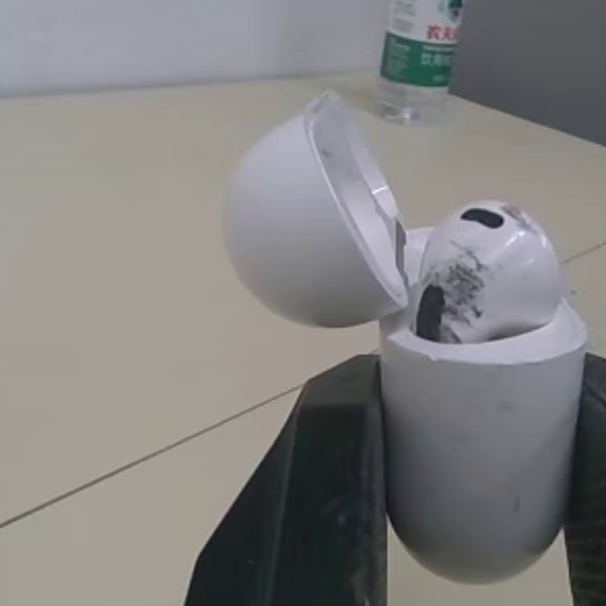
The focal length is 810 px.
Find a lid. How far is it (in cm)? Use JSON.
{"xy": [314, 236], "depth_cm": 7.2}
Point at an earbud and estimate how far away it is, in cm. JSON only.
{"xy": [489, 277], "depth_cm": 7.4}
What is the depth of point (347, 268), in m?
0.073
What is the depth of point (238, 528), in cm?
6.6
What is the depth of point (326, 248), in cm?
7.2
